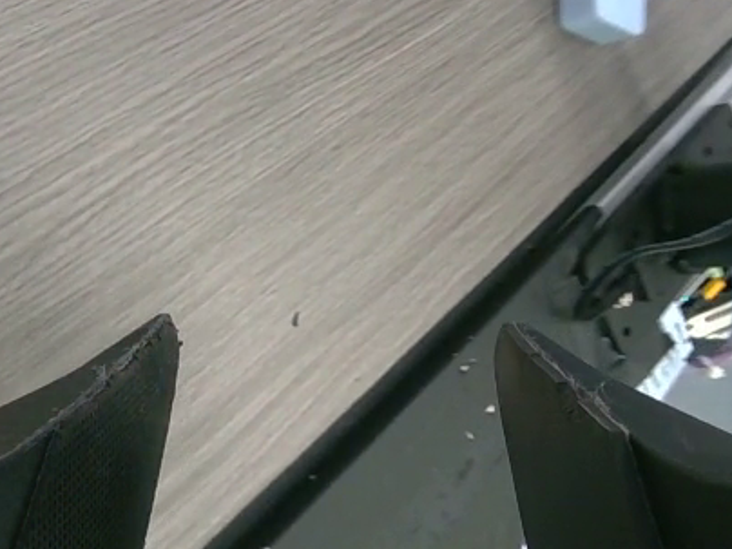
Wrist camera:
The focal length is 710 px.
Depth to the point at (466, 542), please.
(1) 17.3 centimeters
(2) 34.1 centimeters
2
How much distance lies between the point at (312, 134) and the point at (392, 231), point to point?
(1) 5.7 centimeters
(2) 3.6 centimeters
1
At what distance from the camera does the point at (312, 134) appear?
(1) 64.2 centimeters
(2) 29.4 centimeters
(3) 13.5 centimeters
2
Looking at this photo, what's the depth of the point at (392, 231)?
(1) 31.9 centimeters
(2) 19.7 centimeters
1
